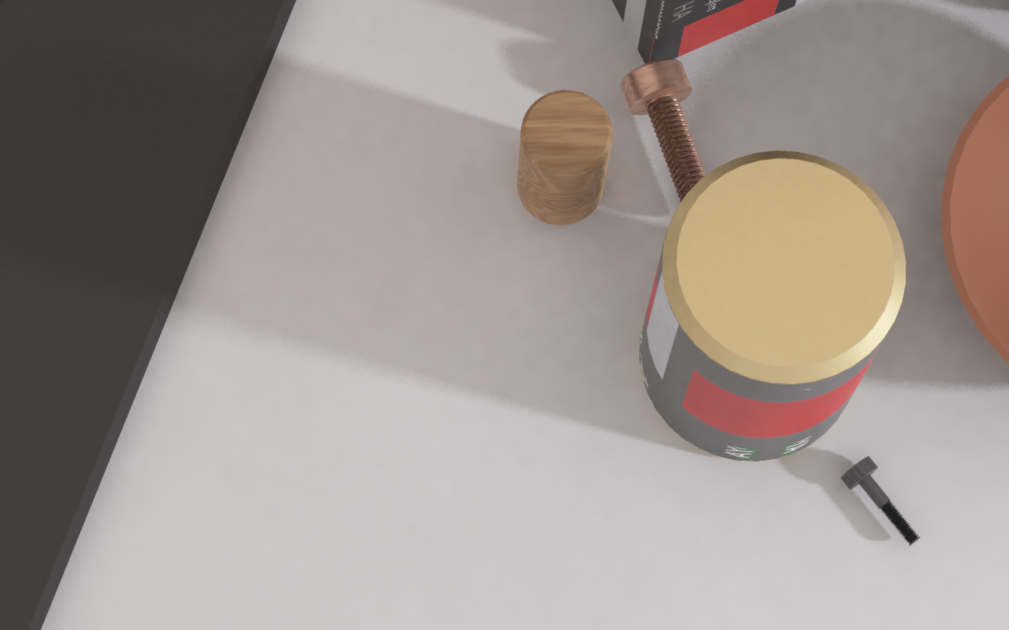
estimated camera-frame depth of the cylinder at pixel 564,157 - 88.6 cm.
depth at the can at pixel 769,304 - 81.4 cm.
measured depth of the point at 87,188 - 92.3 cm.
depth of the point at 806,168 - 82.7 cm.
